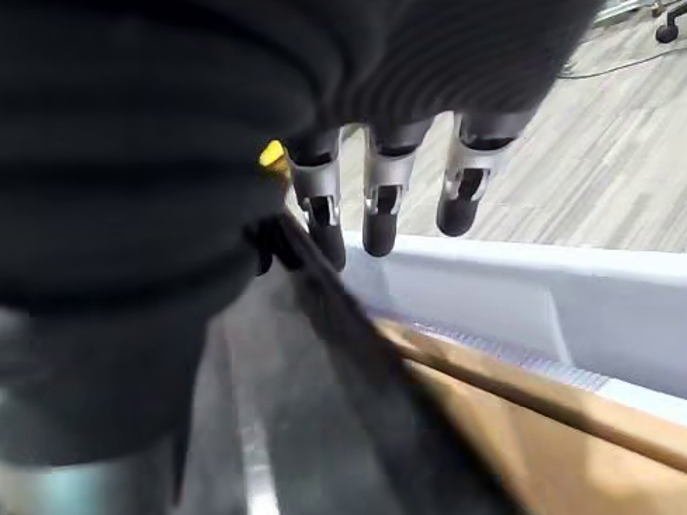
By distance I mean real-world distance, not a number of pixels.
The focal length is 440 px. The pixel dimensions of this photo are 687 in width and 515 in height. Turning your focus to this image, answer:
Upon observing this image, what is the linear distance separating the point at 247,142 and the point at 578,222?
116.9cm

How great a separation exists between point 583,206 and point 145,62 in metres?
1.229

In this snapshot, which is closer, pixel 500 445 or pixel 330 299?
pixel 500 445

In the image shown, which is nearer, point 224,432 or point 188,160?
point 188,160

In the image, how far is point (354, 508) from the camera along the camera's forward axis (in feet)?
0.474

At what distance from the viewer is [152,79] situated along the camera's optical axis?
0.171 feet

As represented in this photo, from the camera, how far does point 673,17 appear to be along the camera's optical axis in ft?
5.073

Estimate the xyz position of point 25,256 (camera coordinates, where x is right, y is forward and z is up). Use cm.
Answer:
(-4.0, 5.2, 0.0)

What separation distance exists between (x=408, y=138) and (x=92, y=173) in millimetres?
79

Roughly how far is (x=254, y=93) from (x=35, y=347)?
0.047 meters

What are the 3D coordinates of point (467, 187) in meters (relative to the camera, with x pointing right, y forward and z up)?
(0.038, 0.145, 0.021)

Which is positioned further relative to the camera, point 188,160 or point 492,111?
point 492,111

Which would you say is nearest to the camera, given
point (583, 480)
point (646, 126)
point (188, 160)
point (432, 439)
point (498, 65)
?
point (188, 160)

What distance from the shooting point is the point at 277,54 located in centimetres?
6.4

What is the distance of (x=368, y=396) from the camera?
148mm

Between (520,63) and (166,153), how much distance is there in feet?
0.228

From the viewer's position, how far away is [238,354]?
0.545 feet

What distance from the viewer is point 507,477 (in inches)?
4.90

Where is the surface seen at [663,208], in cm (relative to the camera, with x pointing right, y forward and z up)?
(67.5, 102.5, 10.0)

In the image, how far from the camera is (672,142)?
117.5 cm

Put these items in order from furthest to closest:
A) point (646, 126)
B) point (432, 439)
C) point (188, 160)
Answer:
point (646, 126), point (432, 439), point (188, 160)

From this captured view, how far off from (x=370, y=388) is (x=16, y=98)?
0.416ft

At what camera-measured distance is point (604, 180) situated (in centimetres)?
116.8
